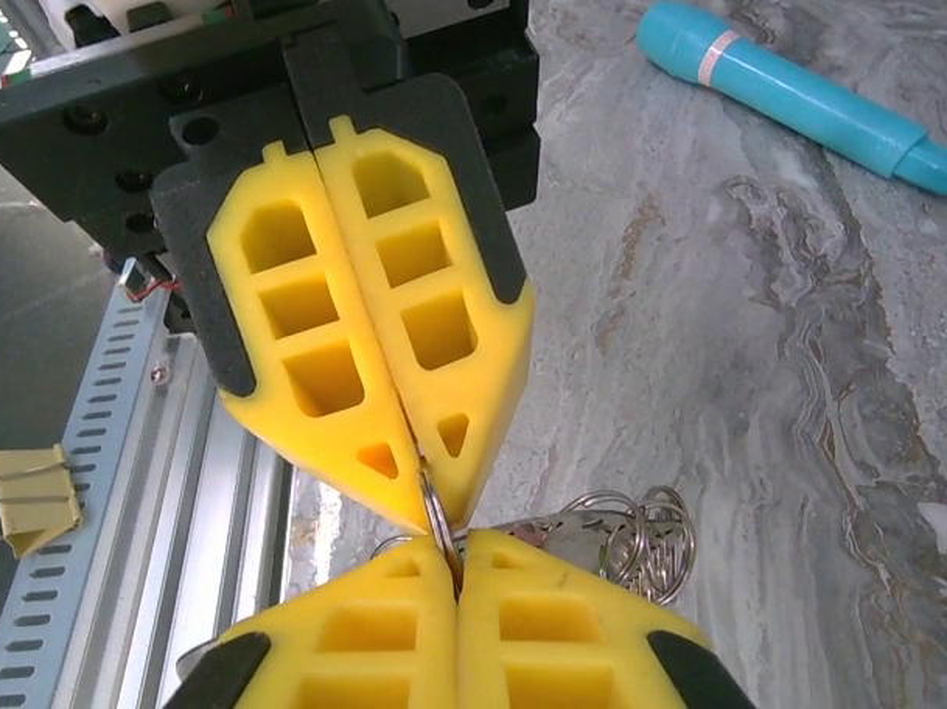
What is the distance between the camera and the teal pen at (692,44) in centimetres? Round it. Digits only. 41
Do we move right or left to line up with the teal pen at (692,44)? right
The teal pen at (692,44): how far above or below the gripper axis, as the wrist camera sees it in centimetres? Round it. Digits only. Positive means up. 8
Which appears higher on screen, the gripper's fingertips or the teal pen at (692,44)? the teal pen at (692,44)
